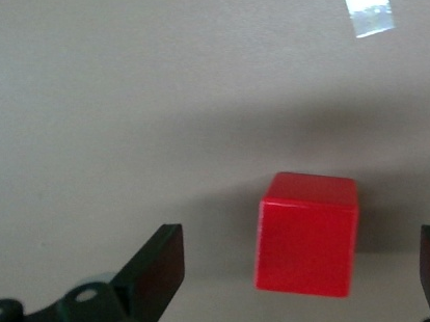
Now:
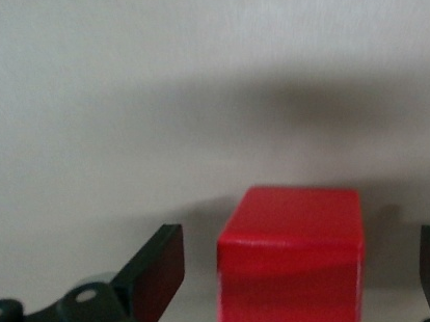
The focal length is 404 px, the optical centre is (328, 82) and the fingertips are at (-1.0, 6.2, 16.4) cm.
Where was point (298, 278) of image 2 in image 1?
[313, 230]
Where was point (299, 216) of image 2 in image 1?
[313, 191]
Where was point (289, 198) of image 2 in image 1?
[307, 181]
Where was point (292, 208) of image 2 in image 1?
[309, 186]
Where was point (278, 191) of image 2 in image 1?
[299, 176]
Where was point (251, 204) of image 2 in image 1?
[279, 183]
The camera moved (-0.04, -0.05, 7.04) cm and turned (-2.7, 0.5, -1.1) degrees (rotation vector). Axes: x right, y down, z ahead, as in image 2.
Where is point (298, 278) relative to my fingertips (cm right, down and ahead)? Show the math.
Same point in image 1: (313, 230)
Lens distortion: small
Without the rotation = (313, 230) rotated by (2.7, -0.5, 1.1) degrees = (307, 208)
Disparity in y = 208 - 278 = -70 px
Pixels from centre = 208 - 82 = 126 px
Depth = (focal length · move down - pixels from centre · move ahead) / disparity = (404 · (-0.05) - 126 · 7.04) / (-70) = (-20.2 - 887.04) / (-70) = -907.24 / (-70) = 13.0 cm
Right of the camera = (x - centre x) · depth / focal length = (298 - 328) · 13.0 / 404 = -1.0 cm
Down from the camera = (y - centre y) · depth / focal length = (278 - 82) · 13.0 / 404 = 6.3 cm
From the fingertips = (right, down, depth) - fingertips = (-1.0, 6.3, 13.0) - (-1.0, 6.2, 16.4) = (0.0, 0.1, -3.4) cm
Between the fingers? maybe
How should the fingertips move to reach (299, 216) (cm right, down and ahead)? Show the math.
Same point in image 1: (313, 191)
Lens distortion: small
Without the rotation = (313, 191) rotated by (2.7, -0.5, 1.1) degrees = (308, 171)
Disparity in y = 171 - 216 = -45 px
Pixels from centre = 171 - 82 = 89 px
Depth = (focal length · move down - pixels from centre · move ahead) / disparity = (404 · (-0.05) - 89 · 7.04) / (-45) = (-20.2 - 626.56) / (-45) = -646.76 / (-45) = 14.4 cm
Right of the camera = (x - centre x) · depth / focal length = (299 - 328) · 14.4 / 404 = -1.0 cm
Down from the camera = (y - centre y) · depth / focal length = (216 - 82) · 14.4 / 404 = 4.8 cm
From the fingertips = (right, down, depth) - fingertips = (-1.0, 4.8, 14.4) - (-1.0, 6.2, 16.4) = (0.0, -1.4, -2.0) cm
Between the fingers? maybe
